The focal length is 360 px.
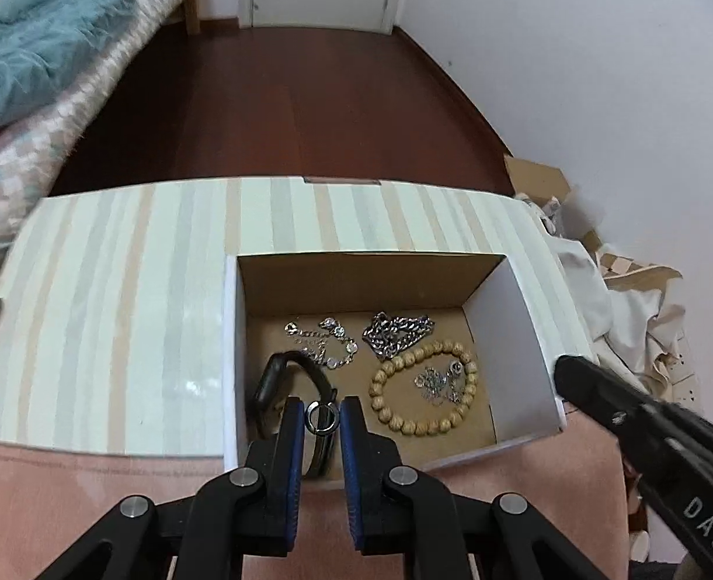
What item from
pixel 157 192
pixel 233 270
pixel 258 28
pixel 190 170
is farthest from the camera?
pixel 258 28

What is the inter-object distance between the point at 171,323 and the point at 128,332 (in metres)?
0.034

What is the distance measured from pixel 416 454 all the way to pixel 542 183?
0.868 meters

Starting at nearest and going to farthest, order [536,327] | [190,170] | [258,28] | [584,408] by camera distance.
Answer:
[584,408], [536,327], [190,170], [258,28]

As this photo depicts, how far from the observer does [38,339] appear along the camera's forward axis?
19.5cm

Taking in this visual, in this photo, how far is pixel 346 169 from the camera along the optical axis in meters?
1.028

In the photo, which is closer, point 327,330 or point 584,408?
point 584,408

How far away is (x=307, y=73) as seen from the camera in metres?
1.353

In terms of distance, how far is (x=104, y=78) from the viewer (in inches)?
18.35

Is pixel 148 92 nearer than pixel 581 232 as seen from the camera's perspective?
No

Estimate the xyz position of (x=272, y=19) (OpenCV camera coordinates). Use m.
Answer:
(-0.443, -1.640, 1.659)

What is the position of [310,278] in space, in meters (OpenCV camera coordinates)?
(-0.027, -0.007, 0.215)

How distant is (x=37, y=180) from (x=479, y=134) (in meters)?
1.432

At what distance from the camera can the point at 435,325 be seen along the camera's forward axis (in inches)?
10.55

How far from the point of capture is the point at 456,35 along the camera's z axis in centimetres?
130.1

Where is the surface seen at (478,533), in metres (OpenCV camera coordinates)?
(0.029, 0.053, 0.063)

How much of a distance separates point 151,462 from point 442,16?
1.961 m

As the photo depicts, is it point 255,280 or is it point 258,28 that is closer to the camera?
point 255,280

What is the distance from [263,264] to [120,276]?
0.461 feet

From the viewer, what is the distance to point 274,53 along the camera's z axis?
1447 millimetres

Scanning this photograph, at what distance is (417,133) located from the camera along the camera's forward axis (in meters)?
1.228

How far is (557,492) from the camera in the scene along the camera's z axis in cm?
21.8

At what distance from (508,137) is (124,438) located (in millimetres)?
1370
